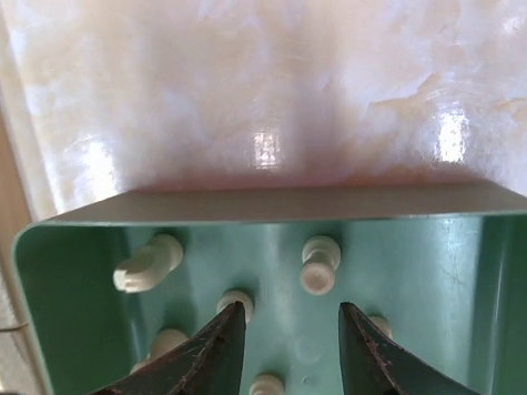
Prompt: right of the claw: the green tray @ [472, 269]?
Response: yes

